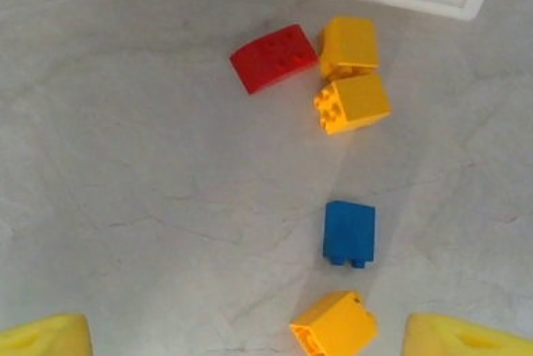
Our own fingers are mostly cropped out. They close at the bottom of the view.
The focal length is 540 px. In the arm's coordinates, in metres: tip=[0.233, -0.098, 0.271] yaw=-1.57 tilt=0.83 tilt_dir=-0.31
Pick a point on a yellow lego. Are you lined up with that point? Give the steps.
Yellow lego: at (337, 328)
Where the gripper would land if lowered vertically: (110, 328)
Error right in the image ~ 0.134 m
Error up in the image ~ -0.002 m
Image right, in the arm's axes = (cos(yaw), sin(yaw)) = (cos(-1.57), sin(-1.57)) = (0.001, -1.000)
Image up, in the arm's axes = (-sin(yaw), cos(yaw)) = (1.000, 0.001)
Move = error right * image right + error up * image up = 0.134 * (0.001, -1.000) + (-0.002) * (1.000, 0.001) = (-0.002, -0.134) m
Target = tip + move = (0.233, -0.098) + (-0.002, -0.134) = (0.231, -0.232) m
Length of the move = sqrt((-0.002)**2 + (-0.134)**2) = 0.134 m
Lined up (within 0.02 m)? 0.134 >= 0.02, so no
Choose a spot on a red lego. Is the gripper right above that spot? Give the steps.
Red lego: at (280, 55)
Where the gripper would land if lowered vertically: (110, 328)
Error right in the image ~ 0.104 m
Error up in the image ~ 0.183 m
Image right, in the arm's axes = (cos(yaw), sin(yaw)) = (cos(-1.57), sin(-1.57)) = (0.001, -1.000)
Image up, in the arm's axes = (-sin(yaw), cos(yaw)) = (1.000, 0.001)
Move = error right * image right + error up * image up = 0.104 * (0.001, -1.000) + 0.183 * (1.000, 0.001) = (0.183, -0.104) m
Target = tip + move = (0.233, -0.098) + (0.183, -0.104) = (0.416, -0.202) m
Length of the move = sqrt(0.183**2 + (-0.104)**2) = 0.210 m
Lined up (within 0.02 m)? 0.210 >= 0.02, so no
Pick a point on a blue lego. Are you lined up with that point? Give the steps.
Blue lego: at (349, 223)
Where the gripper would land if lowered vertically: (110, 328)
Error right in the image ~ 0.155 m
Error up in the image ~ 0.066 m
Image right, in the arm's axes = (cos(yaw), sin(yaw)) = (cos(-1.57), sin(-1.57)) = (0.001, -1.000)
Image up, in the arm's axes = (-sin(yaw), cos(yaw)) = (1.000, 0.001)
Move = error right * image right + error up * image up = 0.155 * (0.001, -1.000) + 0.066 * (1.000, 0.001) = (0.066, -0.155) m
Target = tip + move = (0.233, -0.098) + (0.066, -0.155) = (0.299, -0.253) m
Length of the move = sqrt(0.066**2 + (-0.155)**2) = 0.168 m
Lined up (within 0.02 m)? 0.168 >= 0.02, so no
